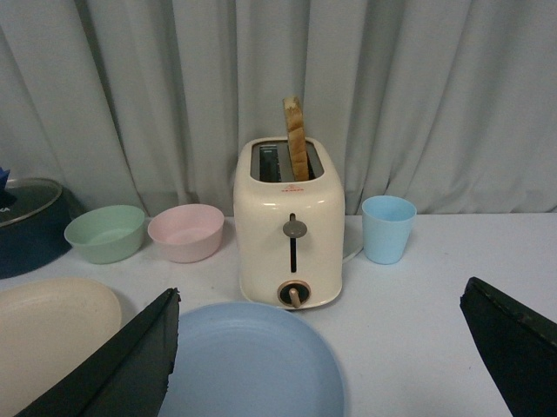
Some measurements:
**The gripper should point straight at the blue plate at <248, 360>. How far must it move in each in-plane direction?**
4.1 cm to the left, then 25.3 cm down

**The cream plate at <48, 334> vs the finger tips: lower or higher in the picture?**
lower

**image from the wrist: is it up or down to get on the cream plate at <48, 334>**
down

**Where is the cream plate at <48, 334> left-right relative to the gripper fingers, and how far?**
28.3 cm to the left

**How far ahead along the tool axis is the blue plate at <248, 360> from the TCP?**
approximately 16.5 cm

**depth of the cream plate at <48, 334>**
approximately 40.8 cm

